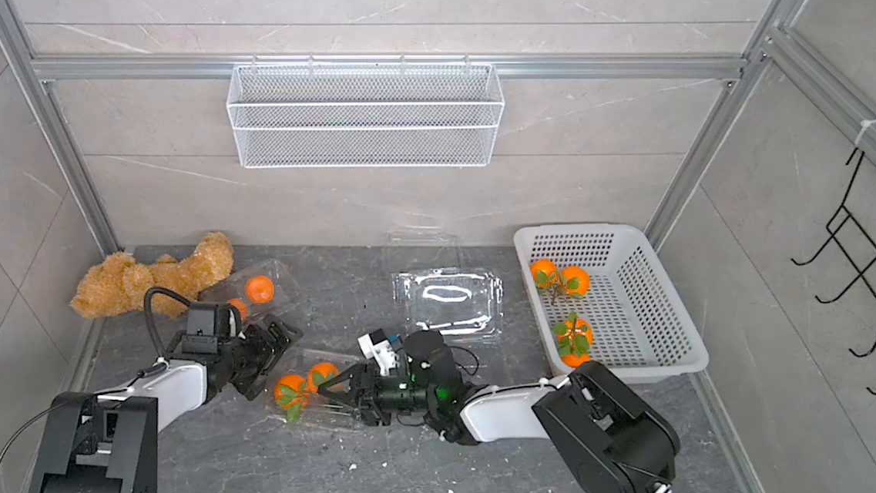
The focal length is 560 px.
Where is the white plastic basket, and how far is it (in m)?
(630, 300), 1.119 m
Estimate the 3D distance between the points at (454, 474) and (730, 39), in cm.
84.4
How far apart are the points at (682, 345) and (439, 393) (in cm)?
49.3
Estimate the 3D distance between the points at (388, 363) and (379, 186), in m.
0.412
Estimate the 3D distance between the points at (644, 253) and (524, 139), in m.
0.330
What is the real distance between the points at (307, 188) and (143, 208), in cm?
35.3
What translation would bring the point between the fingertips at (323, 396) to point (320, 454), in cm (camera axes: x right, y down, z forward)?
-0.7, 10.2, 2.5
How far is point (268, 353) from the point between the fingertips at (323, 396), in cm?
11.7
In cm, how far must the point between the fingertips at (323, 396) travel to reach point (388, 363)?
11.9
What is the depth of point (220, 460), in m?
0.925
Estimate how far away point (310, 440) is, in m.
0.949
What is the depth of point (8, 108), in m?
0.913
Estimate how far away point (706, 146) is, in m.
1.044
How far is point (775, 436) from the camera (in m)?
0.922
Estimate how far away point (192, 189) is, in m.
1.148
